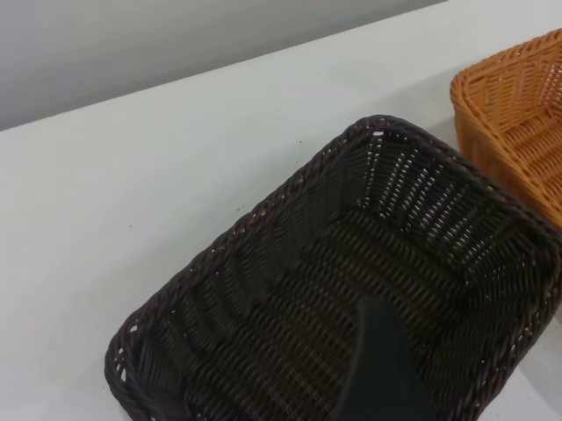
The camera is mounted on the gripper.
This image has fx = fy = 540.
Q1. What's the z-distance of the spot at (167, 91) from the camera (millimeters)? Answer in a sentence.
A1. In camera coordinates, the spot at (167, 91) has a depth of 621 mm.

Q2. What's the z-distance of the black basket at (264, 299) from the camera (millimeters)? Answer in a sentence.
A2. In camera coordinates, the black basket at (264, 299) has a depth of 463 mm.

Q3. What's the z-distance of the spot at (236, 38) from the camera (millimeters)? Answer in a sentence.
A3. In camera coordinates, the spot at (236, 38) has a depth of 728 mm.

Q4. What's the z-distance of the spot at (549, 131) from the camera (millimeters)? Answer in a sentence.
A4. In camera coordinates, the spot at (549, 131) has a depth of 601 mm.

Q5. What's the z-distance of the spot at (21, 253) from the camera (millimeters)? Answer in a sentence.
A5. In camera coordinates, the spot at (21, 253) has a depth of 494 mm.

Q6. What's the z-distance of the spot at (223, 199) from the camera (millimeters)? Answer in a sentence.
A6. In camera coordinates, the spot at (223, 199) has a depth of 541 mm.

